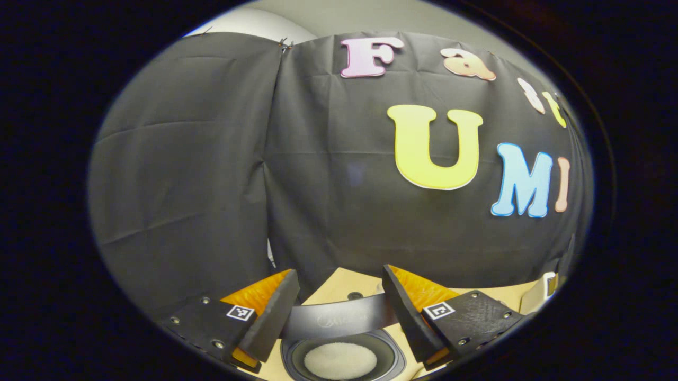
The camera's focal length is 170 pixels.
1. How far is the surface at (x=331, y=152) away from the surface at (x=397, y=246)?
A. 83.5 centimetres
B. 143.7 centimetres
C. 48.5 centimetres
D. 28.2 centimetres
C.
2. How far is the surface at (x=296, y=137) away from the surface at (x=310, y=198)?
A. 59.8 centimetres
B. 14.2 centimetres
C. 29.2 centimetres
C.
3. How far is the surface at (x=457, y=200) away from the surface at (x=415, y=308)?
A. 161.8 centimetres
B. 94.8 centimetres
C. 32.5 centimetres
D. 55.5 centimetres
D.
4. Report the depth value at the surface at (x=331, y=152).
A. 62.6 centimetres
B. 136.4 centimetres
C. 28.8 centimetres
A.
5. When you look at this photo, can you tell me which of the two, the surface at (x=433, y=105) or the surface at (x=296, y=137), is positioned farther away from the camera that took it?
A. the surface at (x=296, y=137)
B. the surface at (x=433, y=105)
A.
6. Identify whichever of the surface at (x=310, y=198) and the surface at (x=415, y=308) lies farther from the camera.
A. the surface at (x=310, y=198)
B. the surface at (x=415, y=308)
A.
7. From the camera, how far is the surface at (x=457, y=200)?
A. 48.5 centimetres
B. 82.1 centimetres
A.
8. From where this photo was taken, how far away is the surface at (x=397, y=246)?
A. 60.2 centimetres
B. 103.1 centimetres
A.
